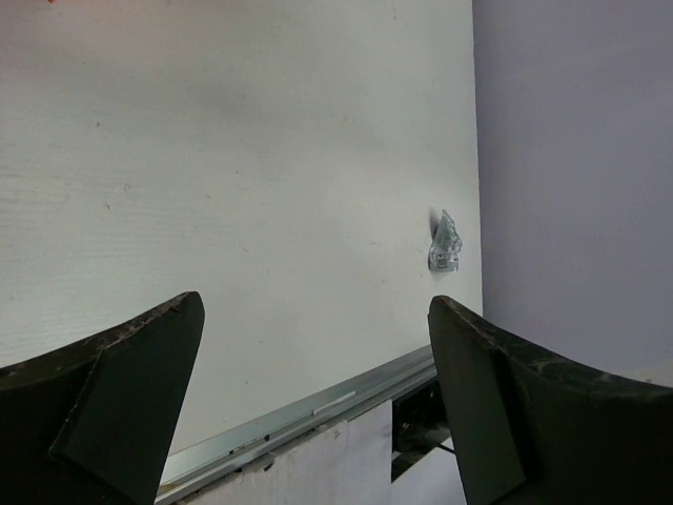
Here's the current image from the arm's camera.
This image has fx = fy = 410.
Query: What's the depth to the spot at pixel (27, 481)? Answer in a sentence.
Result: The z-distance from the camera to the spot at pixel (27, 481) is 69mm.
Query: So how far away from us is the silver sweet at pixel (444, 241) in this picture? Answer in a sentence.
Result: The depth of the silver sweet at pixel (444, 241) is 627mm.
Query: I'm wondering how far the silver sweet at pixel (444, 241) is from the spot at pixel (273, 342). Answer in a sentence.
Result: The 3D distance between the spot at pixel (273, 342) and the silver sweet at pixel (444, 241) comes to 343mm.
Query: depth from camera for the spot at pixel (554, 462)
Answer in a sentence.
Result: Relative to the camera, the spot at pixel (554, 462) sits at a depth of 66mm.
Query: camera-to-spot at pixel (549, 120) minus camera-to-spot at pixel (197, 335)? Answer in a sentence.
Result: Depth-wise, the spot at pixel (549, 120) exceeds the spot at pixel (197, 335) by 595mm.
